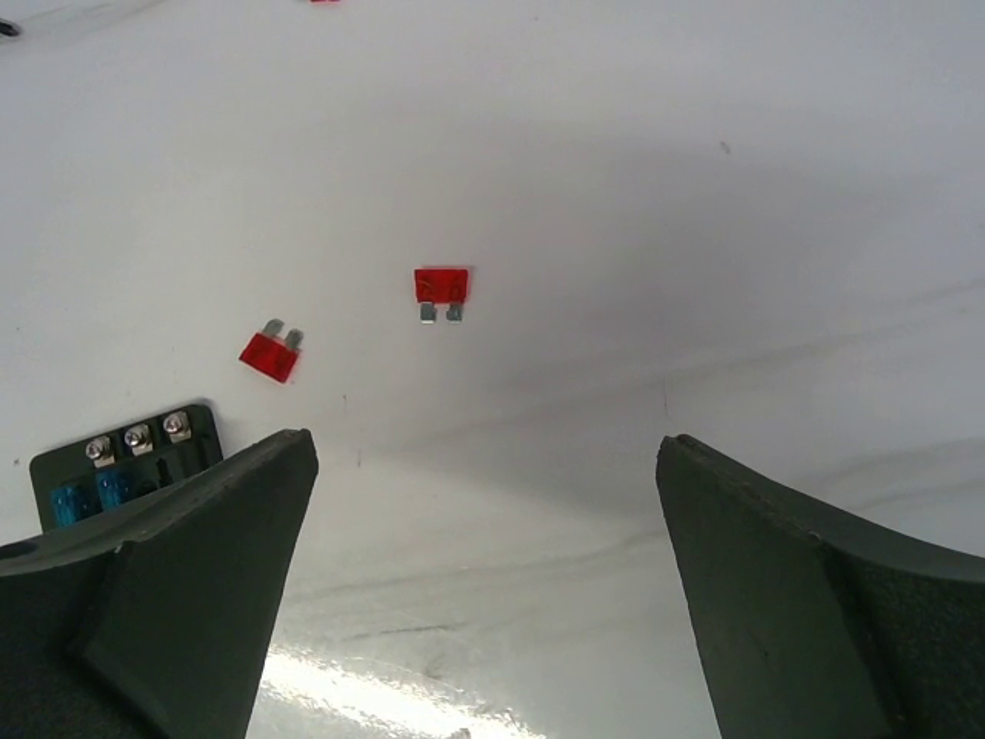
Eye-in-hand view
can u tell if the red blade fuse at x=439, y=285 is left or right of gripper
left
What's the fingertip-to-target distance if the target is the blue fuse at x=114, y=485 in millimeters? Just the number.
127
how far do I still have to push forward to be even with the red blade fuse at x=439, y=285
Report lengths in millimeters. Just the number.
81
